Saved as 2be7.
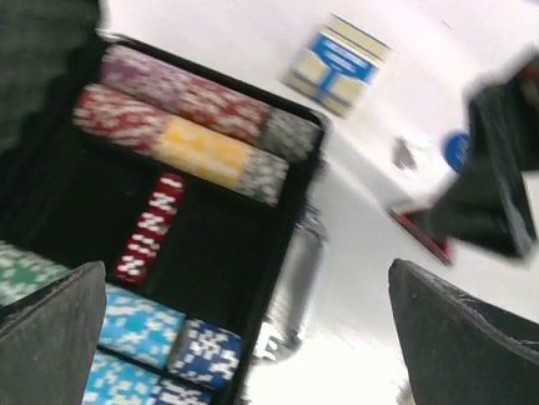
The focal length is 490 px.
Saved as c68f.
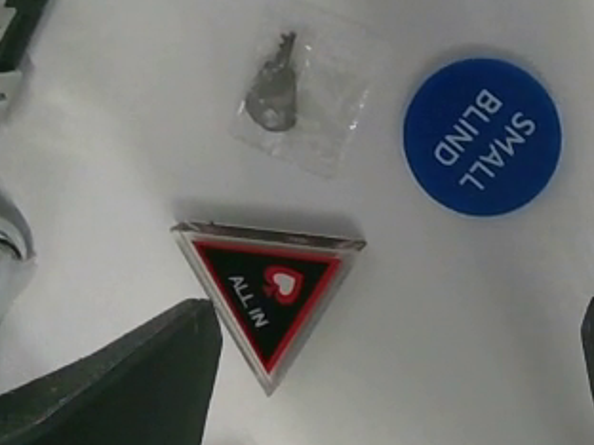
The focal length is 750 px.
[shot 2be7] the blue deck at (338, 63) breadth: 68 mm
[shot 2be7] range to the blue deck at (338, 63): 466 mm
